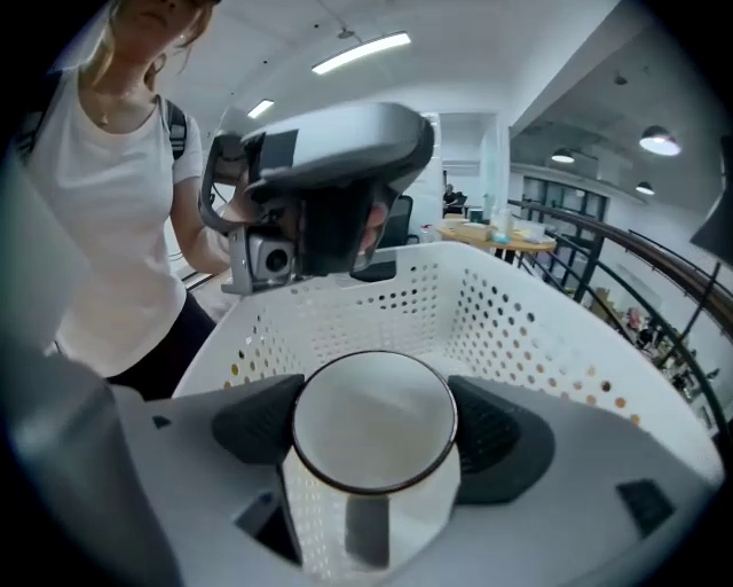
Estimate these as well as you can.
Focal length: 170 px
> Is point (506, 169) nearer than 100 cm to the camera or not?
No.
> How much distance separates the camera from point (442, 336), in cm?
About 27.5 cm.
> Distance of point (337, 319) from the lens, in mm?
About 228 mm.
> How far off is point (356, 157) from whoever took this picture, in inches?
About 2.4 in.
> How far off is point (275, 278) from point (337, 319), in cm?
About 12.7 cm.
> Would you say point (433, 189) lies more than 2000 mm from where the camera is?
Yes.
